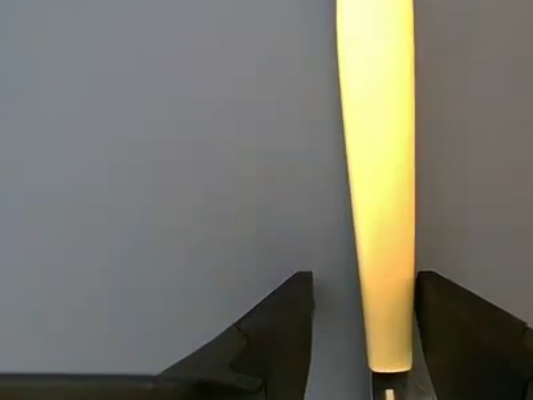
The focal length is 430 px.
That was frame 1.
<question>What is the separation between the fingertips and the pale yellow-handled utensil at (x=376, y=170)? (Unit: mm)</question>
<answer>32 millimetres</answer>
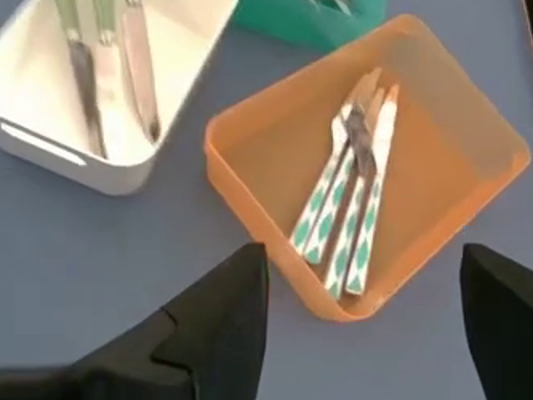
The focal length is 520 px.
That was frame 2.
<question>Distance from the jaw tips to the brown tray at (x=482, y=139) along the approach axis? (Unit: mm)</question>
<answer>399 millimetres</answer>
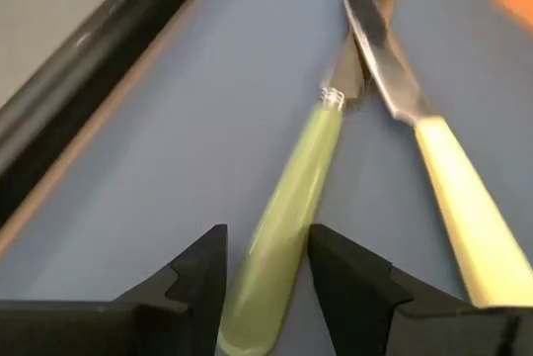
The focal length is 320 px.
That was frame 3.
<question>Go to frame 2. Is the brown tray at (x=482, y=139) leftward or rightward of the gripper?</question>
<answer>right</answer>
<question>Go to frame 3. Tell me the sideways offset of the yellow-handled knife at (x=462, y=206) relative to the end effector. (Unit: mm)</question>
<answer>62 millimetres to the right</answer>
